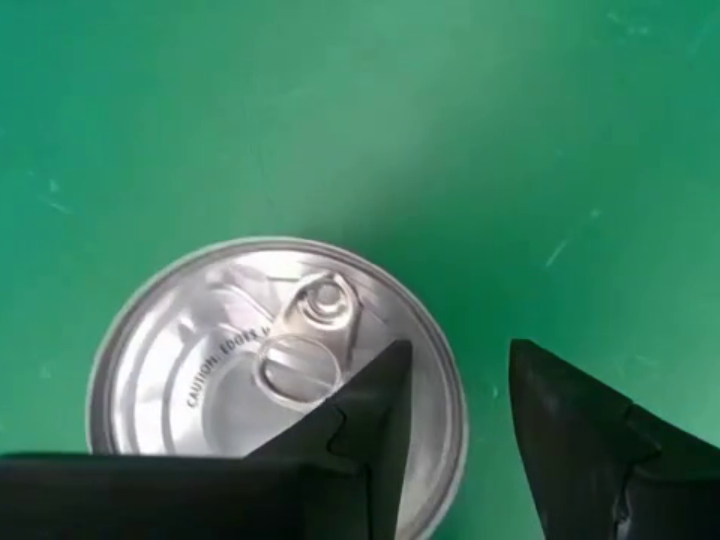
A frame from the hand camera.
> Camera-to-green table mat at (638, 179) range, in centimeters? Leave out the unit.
13.7
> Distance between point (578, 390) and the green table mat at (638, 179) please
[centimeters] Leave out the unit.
9.0
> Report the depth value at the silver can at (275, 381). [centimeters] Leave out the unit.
12.6
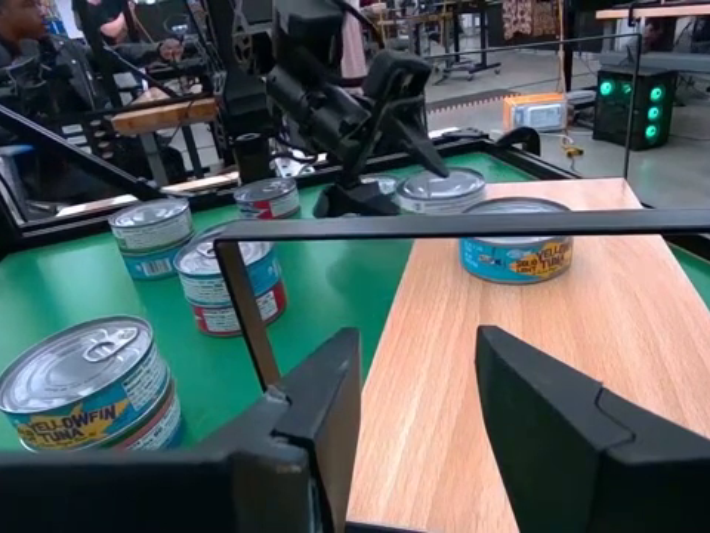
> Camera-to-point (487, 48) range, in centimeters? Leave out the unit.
498.3
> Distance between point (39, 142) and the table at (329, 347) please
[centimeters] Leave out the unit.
74.9
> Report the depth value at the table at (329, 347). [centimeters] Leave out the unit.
9.2
